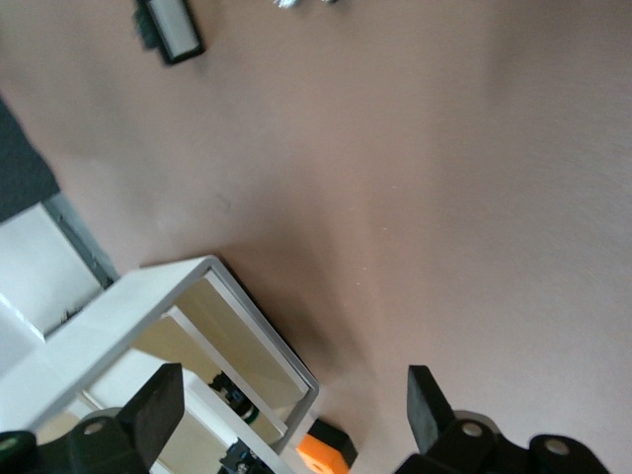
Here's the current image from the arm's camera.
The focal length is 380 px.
Question: Less than 7 centimetres from the camera: is that where point (x=440, y=447) is? Answer yes or no.
Answer: no

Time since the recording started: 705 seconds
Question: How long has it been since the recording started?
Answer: 705 seconds

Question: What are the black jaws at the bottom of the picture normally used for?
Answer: Gripping and picking up objects

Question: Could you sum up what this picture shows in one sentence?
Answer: A plain pinkish-tan surface fills most of the view, with a white open-fronted box-like unit holding dark items at the lower left, a small orange and black object beside it, and black gripper fingers along the bottom edge.

Question: Please report the distance between the lens and point (x=512, y=170). Measure in cm. Just the number.
Answer: 21.8

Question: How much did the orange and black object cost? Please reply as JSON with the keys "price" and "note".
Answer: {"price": null, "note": "The photo doesn't show what it cost, so I can't tell."}

Question: is the point seen at (x=148, y=296) further away than 20 centimetres from cam
Answer yes or no.
Answer: yes

